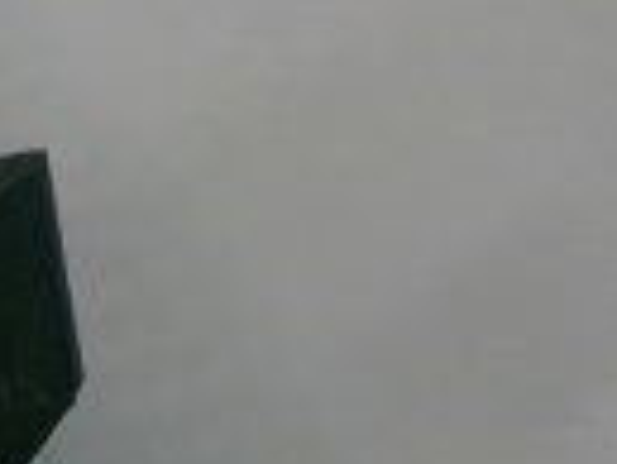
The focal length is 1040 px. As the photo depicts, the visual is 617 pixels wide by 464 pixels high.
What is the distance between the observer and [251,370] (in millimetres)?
246

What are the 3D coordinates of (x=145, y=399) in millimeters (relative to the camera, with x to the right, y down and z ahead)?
(-35, 38, 245)

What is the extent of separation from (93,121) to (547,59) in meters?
0.125

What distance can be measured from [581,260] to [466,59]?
71 millimetres

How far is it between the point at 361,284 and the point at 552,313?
47 mm

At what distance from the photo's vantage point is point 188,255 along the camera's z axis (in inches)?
10.41

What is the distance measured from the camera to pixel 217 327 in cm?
25.3

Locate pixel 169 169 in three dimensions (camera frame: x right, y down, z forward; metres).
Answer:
(-0.034, -0.016, 0.279)

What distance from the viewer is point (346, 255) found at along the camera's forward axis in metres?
0.260

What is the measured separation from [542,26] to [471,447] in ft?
0.426

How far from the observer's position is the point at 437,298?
251 mm

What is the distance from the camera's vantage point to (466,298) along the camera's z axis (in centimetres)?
25.0

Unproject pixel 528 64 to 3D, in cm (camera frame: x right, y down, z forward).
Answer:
(6.2, -4.7, 28.8)

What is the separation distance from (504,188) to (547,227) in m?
0.016

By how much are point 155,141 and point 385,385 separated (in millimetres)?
93

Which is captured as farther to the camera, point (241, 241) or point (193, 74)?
point (193, 74)

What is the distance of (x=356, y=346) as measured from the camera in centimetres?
24.7

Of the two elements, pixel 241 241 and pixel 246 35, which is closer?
pixel 241 241

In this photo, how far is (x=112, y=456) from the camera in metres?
0.238

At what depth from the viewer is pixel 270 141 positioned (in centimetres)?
28.1
